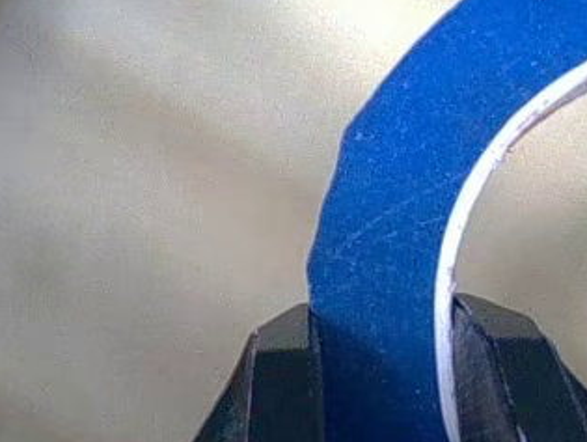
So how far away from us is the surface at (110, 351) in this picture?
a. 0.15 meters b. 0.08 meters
a
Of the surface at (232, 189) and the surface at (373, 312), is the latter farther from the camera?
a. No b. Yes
a
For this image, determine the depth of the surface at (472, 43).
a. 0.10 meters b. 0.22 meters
a
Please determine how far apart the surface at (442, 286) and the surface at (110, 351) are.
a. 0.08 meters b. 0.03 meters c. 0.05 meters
a
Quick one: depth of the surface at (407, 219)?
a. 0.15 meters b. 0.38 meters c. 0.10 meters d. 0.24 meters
c
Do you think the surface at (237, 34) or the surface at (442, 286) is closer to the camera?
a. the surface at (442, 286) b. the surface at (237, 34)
a
